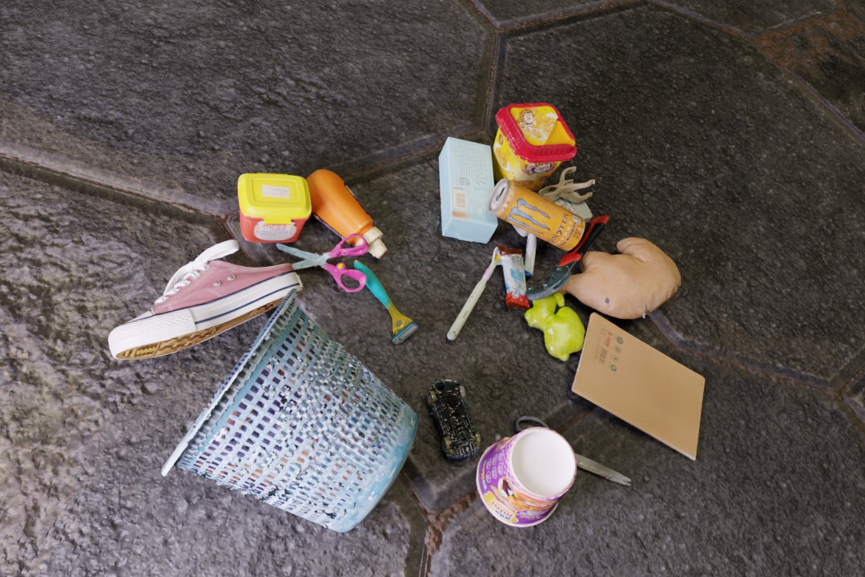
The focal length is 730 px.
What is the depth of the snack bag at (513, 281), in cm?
108.8
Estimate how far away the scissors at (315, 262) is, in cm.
99.5
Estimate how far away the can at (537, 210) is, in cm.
111.2
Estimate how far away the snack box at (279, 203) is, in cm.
98.6
